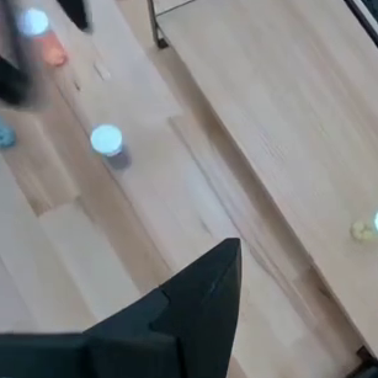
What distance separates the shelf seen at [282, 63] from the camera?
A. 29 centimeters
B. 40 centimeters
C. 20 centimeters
B
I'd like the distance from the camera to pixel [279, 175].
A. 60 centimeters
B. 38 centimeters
B
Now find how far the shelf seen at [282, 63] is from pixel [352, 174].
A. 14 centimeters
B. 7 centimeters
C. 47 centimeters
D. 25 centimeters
A
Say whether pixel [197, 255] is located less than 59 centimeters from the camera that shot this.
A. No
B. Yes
B
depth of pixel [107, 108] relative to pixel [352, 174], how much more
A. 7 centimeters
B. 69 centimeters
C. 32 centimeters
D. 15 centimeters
A
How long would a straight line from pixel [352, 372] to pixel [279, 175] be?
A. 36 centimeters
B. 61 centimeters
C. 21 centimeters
C
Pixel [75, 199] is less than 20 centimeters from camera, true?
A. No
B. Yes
A
